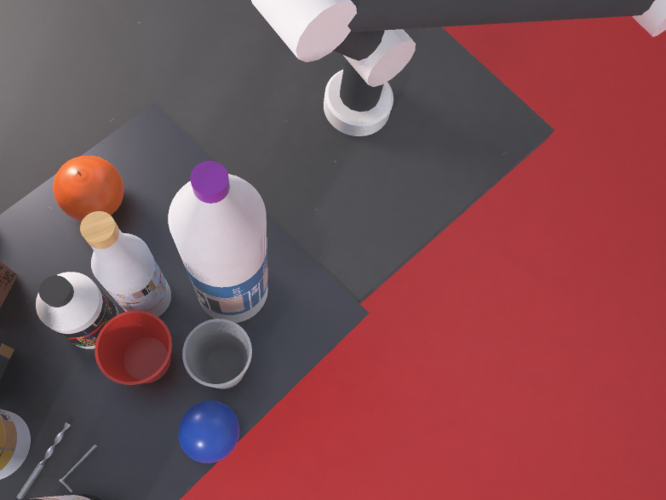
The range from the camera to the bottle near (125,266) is 61.4 centimetres.
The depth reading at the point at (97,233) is 55.6 centimetres.
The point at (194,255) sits 55.3 centimetres from the camera.
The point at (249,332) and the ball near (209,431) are 14.3 centimetres apart.
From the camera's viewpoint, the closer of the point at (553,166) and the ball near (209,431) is the ball near (209,431).
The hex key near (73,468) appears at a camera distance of 69.8 centimetres.
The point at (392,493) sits 141.1 centimetres from the camera.
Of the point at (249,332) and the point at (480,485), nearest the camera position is the point at (249,332).
